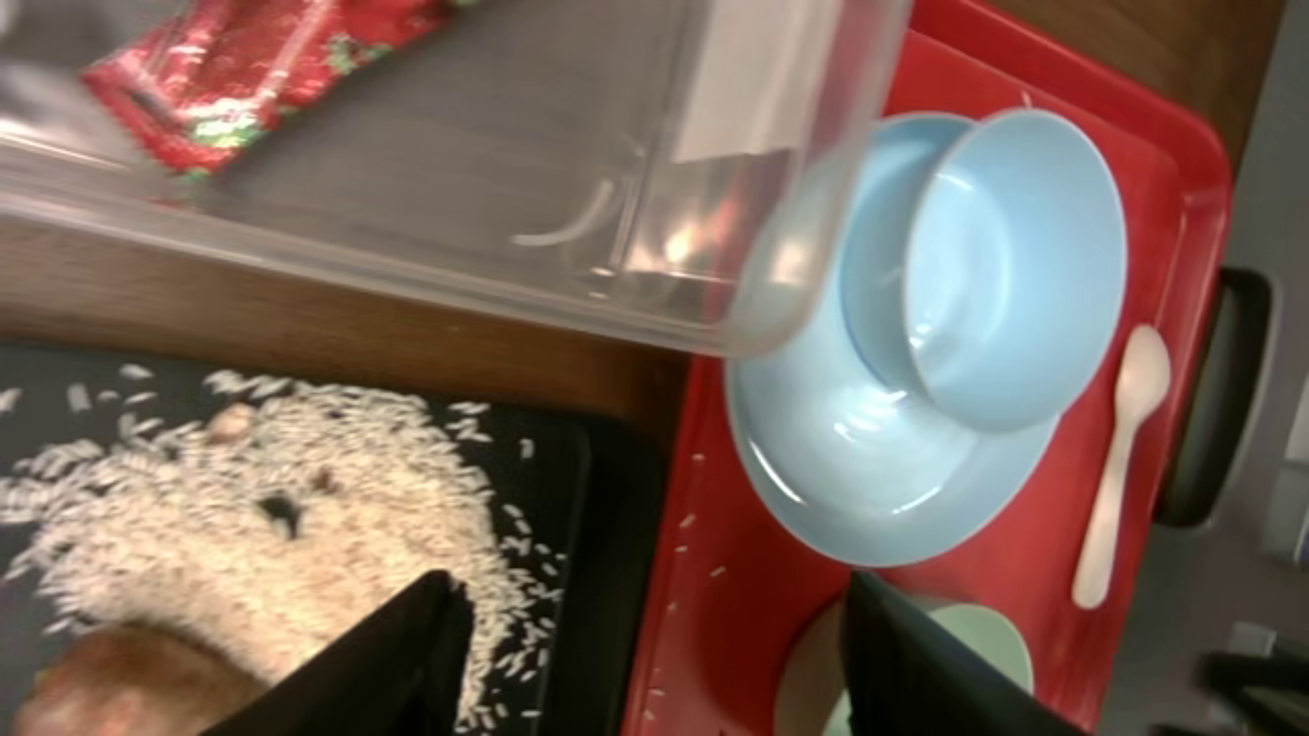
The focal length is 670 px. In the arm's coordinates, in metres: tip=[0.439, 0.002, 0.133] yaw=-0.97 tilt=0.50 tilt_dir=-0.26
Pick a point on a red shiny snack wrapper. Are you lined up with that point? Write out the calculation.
Red shiny snack wrapper: pixel (248, 58)
Spot straight below the gripper: (493, 415)
Error right in the image ≈ -0.062 m
Error up in the image ≈ 0.102 m
Image right, in the arm's axes = (cos(yaw), sin(yaw)) = (cos(-0.97), sin(-0.97)) = (0.565, -0.825)
Image up, in the arm's axes = (-sin(yaw), cos(yaw)) = (0.825, 0.565)
Move = error right * image right + error up * image up = -0.062 * (0.565, -0.825) + 0.102 * (0.825, 0.565) = (0.049, 0.109) m
Target = tip + move = (0.439, 0.002) + (0.049, 0.109) = (0.488, 0.111) m
Length of the move = sqrt(0.049^2 + 0.109^2) = 0.120 m
Lined up (within 0.02 m)? 0.120 >= 0.02, so no
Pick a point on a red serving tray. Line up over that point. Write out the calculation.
Red serving tray: pixel (984, 64)
Spot straight below the gripper: (493, 415)
Error right in the image ≈ 0.210 m
Error up in the image ≈ 0.138 m
Image right, in the arm's axes = (cos(yaw), sin(yaw)) = (cos(-0.97), sin(-0.97)) = (0.565, -0.825)
Image up, in the arm's axes = (-sin(yaw), cos(yaw)) = (0.825, 0.565)
Move = error right * image right + error up * image up = 0.210 * (0.565, -0.825) + 0.138 * (0.825, 0.565) = (0.232, -0.095) m
Target = tip + move = (0.439, 0.002) + (0.232, -0.095) = (0.671, -0.093) m
Length of the move = sqrt(0.232^2 + (-0.095)^2) = 0.251 m
Lined up before moving (within 0.02 m)? 0.251 >= 0.02, so no
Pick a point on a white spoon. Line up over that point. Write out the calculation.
White spoon: pixel (1148, 369)
Spot straight below the gripper: (493, 415)
Error right in the image ≈ 0.344 m
Error up in the image ≈ 0.001 m
Image right, in the arm's axes = (cos(yaw), sin(yaw)) = (cos(-0.97), sin(-0.97)) = (0.565, -0.825)
Image up, in the arm's axes = (-sin(yaw), cos(yaw)) = (0.825, 0.565)
Move = error right * image right + error up * image up = 0.344 * (0.565, -0.825) + 0.001 * (0.825, 0.565) = (0.195, -0.283) m
Target = tip + move = (0.439, 0.002) + (0.195, -0.283) = (0.634, -0.281) m
Length of the move = sqrt(0.195^2 + (-0.283)^2) = 0.344 m
Lined up before moving (within 0.02 m)? 0.344 >= 0.02, so no
